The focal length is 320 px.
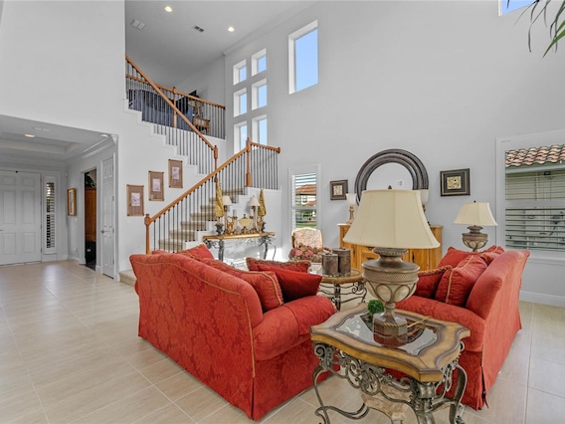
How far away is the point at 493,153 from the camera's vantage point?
467 centimetres

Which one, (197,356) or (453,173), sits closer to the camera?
(197,356)

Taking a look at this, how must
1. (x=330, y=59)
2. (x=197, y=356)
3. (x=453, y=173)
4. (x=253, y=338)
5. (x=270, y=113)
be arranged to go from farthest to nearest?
(x=270, y=113) → (x=330, y=59) → (x=453, y=173) → (x=197, y=356) → (x=253, y=338)

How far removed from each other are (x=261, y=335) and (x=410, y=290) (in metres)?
0.93

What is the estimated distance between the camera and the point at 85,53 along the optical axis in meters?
5.72

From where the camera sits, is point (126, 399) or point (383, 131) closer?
point (126, 399)

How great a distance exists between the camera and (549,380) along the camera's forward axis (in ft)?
8.04

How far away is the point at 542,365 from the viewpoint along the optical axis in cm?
267

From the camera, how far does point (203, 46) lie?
9.06m

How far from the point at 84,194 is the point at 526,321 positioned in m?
9.32

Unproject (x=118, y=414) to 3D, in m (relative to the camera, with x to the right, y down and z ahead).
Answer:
(-1.11, 1.38, 2.20)

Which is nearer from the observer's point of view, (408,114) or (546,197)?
(546,197)

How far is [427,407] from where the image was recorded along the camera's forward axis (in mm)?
1519

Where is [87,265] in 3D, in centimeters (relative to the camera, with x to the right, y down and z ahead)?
(-479, 131, 793)

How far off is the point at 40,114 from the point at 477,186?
7016 mm

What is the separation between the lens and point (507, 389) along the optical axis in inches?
92.8

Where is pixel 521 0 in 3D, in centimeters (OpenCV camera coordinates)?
(350, -309, 460)

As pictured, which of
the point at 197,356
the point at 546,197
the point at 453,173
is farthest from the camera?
the point at 453,173

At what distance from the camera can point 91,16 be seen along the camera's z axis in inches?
228

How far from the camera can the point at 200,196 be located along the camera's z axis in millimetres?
7535

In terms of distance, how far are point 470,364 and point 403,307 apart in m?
0.54

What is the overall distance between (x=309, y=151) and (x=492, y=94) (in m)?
3.52

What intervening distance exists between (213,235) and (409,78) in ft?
15.1
